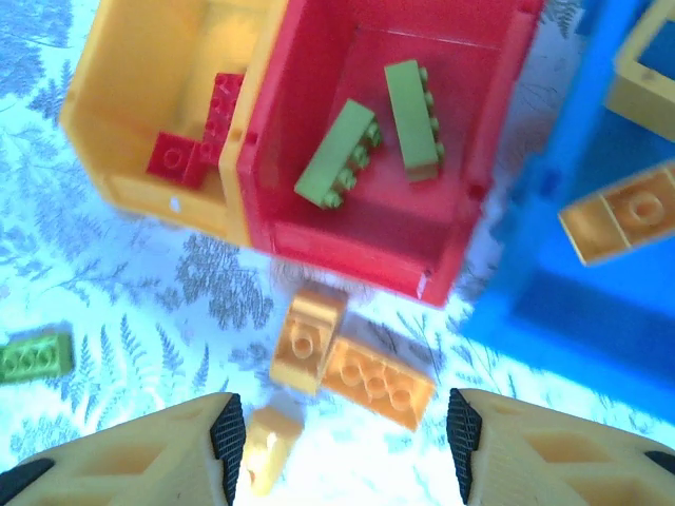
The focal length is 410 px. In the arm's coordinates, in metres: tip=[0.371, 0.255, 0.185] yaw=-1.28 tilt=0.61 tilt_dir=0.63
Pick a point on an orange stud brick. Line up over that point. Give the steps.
Orange stud brick: pixel (373, 380)
Where the gripper would land: (405, 343)
Gap right in the image ≈ -0.018 m
Gap up in the image ≈ -0.020 m
Image right, in the arm's axes = (cos(yaw), sin(yaw)) = (cos(-1.28), sin(-1.28)) = (0.287, -0.958)
Image up, in the arm's axes = (-sin(yaw), cos(yaw)) = (0.958, 0.287)
Move = gap right × image right + gap up × image up = -0.018 × (0.287, -0.958) + (-0.020) × (0.958, 0.287) = (-0.024, 0.012) m
Target = tip + move = (0.371, 0.255) + (-0.024, 0.012) = (0.347, 0.267) m
Distance to move = √((-0.024)² + 0.012²) = 0.027 m
Lined up to begin with (within 0.02 m)? 0.027 ≥ 0.02, so no
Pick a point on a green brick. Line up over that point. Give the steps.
Green brick: pixel (341, 155)
Where the gripper would land: (405, 343)
Gap right in the image ≈ -0.031 m
Gap up in the image ≈ 0.113 m
Image right, in the arm's axes = (cos(yaw), sin(yaw)) = (cos(-1.28), sin(-1.28)) = (0.287, -0.958)
Image up, in the arm's axes = (-sin(yaw), cos(yaw)) = (0.958, 0.287)
Move = gap right × image right + gap up × image up = -0.031 × (0.287, -0.958) + 0.113 × (0.958, 0.287) = (0.099, 0.062) m
Target = tip + move = (0.371, 0.255) + (0.099, 0.062) = (0.470, 0.317) m
Distance to move = √(0.099² + 0.062²) = 0.117 m
Lined up to begin with (within 0.02 m)? 0.117 ≥ 0.02, so no
